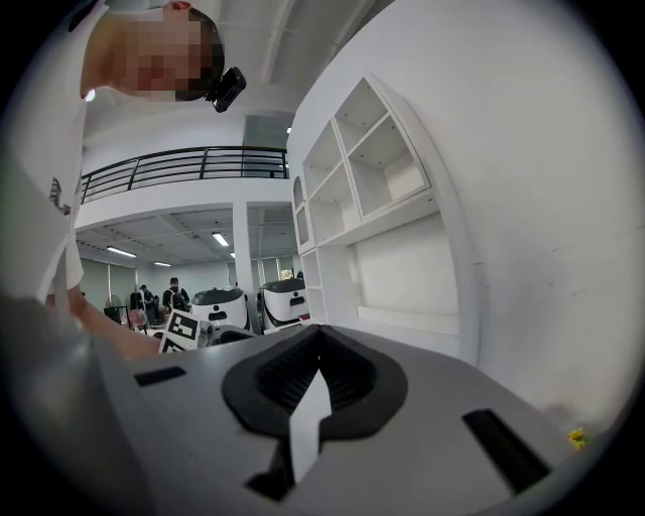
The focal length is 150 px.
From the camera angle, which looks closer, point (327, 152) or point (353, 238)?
point (353, 238)

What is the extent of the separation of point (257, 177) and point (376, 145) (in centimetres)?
228.0

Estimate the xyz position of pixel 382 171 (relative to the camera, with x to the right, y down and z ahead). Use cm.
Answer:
(31.0, -42.3, 70.7)

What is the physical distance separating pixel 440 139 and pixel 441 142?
15 mm

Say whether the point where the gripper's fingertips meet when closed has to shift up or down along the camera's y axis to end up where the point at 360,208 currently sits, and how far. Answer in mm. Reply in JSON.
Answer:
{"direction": "up", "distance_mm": 232}

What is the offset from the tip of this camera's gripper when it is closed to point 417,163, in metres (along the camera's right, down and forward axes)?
(0.277, -0.307, 0.248)

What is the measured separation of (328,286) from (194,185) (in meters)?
2.515

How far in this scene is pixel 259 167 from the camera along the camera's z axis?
252.1 centimetres

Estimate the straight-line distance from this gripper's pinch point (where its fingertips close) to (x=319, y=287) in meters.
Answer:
0.864

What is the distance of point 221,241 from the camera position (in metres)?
3.448

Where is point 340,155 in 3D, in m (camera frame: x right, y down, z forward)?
(0.125, -0.699, 0.980)

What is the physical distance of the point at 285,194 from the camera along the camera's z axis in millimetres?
2418

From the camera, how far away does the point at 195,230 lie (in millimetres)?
2865

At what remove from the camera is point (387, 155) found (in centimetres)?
61.1

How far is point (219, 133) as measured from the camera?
93.24 inches

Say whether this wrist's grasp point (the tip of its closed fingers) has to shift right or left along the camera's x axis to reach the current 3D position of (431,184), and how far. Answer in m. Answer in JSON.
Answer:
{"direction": "right", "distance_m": 0.298}

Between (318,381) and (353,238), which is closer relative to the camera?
(318,381)

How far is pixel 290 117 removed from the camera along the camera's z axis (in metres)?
2.994

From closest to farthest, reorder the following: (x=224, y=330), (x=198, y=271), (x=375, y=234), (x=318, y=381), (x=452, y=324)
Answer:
(x=224, y=330) → (x=318, y=381) → (x=452, y=324) → (x=375, y=234) → (x=198, y=271)

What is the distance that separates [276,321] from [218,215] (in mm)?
2541

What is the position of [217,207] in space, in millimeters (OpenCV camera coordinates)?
(-1657, -726, 2066)

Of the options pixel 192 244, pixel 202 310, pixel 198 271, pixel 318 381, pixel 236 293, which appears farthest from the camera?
pixel 198 271

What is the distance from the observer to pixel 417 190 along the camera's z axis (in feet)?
1.221

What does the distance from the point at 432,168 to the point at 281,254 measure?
494.9 centimetres

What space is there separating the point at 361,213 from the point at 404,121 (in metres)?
0.359

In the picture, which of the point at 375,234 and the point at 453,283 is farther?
the point at 375,234

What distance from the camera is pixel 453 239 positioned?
313mm
